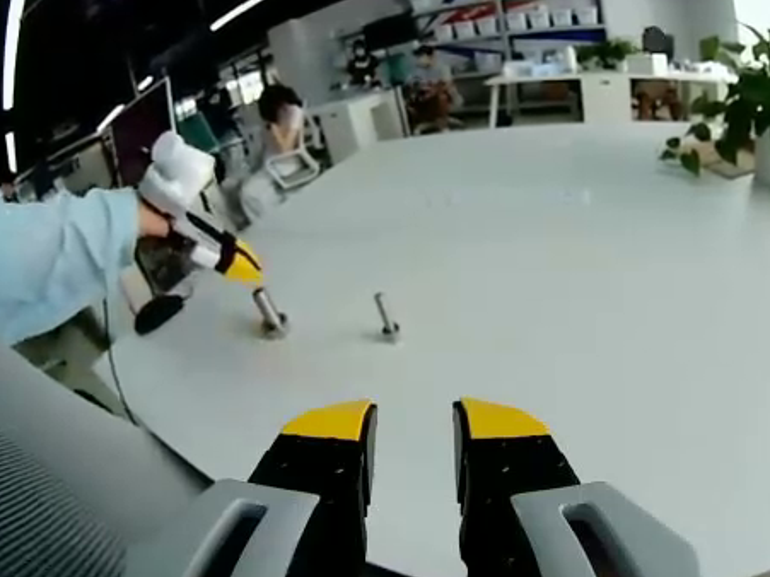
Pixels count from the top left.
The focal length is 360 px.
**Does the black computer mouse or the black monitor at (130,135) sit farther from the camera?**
The black monitor.

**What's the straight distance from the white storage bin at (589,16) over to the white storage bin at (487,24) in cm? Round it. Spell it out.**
One hundred fifty-seven centimetres.

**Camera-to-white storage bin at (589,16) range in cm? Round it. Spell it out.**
Three hundred eighty-three centimetres.

